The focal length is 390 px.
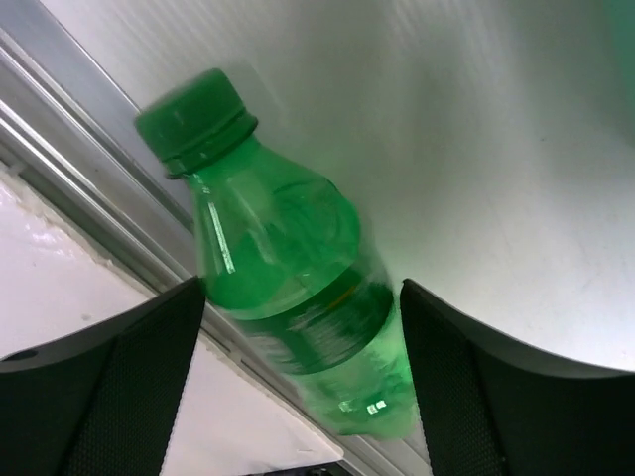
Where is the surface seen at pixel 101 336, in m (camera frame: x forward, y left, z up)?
(0.090, 0.051, -0.022)

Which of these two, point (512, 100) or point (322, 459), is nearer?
point (512, 100)

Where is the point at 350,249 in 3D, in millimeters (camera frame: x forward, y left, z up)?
(117, -10, -2)

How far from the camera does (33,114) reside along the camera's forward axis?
0.492 feet

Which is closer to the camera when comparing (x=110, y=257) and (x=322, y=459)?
(x=110, y=257)

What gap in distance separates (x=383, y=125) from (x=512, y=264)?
8.8cm

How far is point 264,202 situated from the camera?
0.352 feet

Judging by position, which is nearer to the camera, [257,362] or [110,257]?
[110,257]

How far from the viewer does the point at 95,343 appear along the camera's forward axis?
0.09 meters

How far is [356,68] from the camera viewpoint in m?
0.13

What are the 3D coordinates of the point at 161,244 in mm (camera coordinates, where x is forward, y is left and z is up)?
(188, 76, 0)

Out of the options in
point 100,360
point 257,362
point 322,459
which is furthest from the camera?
point 322,459

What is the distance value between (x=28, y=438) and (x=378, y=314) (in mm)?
94

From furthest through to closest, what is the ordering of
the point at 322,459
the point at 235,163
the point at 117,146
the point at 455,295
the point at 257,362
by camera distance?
1. the point at 322,459
2. the point at 257,362
3. the point at 455,295
4. the point at 117,146
5. the point at 235,163

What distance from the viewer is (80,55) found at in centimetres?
13.3

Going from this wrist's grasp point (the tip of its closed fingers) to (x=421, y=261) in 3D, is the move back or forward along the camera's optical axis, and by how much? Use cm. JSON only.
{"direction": "forward", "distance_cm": 2.7}

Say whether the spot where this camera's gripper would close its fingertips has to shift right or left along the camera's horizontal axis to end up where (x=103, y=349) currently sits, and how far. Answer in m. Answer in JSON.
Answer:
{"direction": "left", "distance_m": 0.040}

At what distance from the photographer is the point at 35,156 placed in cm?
16.2

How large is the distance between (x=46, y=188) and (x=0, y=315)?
0.11m

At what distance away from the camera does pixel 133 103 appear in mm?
142

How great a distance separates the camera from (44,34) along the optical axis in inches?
5.14

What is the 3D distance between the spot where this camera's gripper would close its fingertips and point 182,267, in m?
0.08

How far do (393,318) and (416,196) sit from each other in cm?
5.1

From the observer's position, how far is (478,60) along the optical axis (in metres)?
0.12

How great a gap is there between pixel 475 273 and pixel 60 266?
0.20 m

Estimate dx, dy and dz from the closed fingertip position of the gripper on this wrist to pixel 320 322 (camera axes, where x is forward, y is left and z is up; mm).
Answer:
(-34, -7, -7)

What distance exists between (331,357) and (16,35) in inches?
6.00
